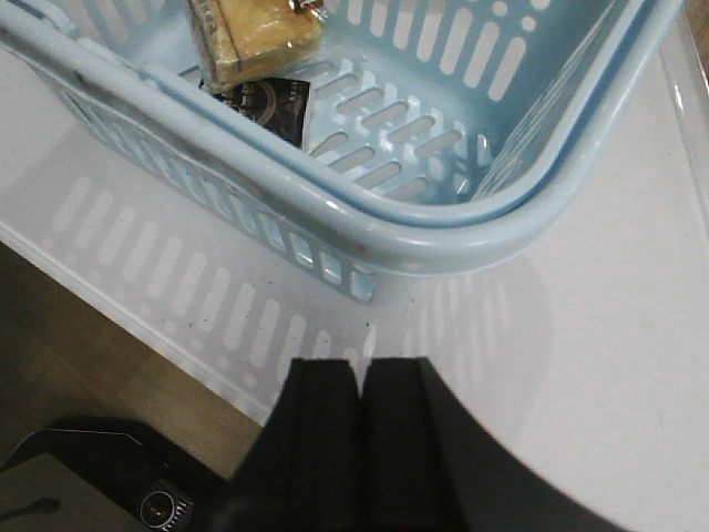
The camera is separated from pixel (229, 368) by 33.0 centimeters.
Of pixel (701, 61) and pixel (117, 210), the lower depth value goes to pixel (117, 210).
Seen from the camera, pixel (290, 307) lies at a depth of 34.5 centimeters.
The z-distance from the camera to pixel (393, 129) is 38.9 centimeters.
